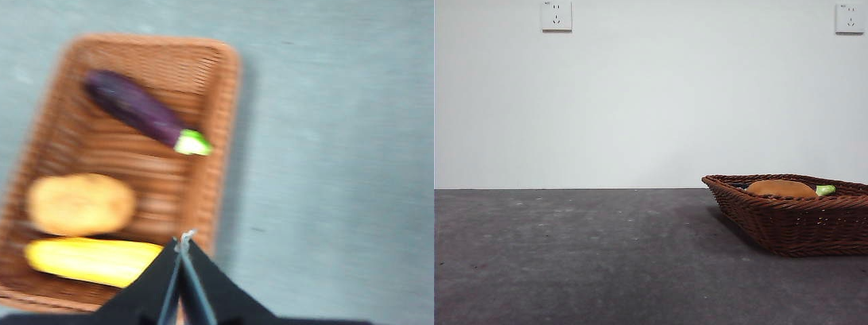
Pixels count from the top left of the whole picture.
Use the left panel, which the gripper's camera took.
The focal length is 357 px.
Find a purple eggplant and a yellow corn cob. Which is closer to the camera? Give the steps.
Purple eggplant: pixel (136, 107), depth ≈ 37.1 cm
Yellow corn cob: pixel (93, 261), depth ≈ 31.3 cm
Depths: 31.3 < 37.1
Closer: yellow corn cob
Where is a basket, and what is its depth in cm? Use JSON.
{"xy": [61, 140], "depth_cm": 38.0}
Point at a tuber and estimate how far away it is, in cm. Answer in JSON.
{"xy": [80, 203], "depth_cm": 31.4}
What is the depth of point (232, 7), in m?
0.482
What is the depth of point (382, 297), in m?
0.332
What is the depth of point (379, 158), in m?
0.383
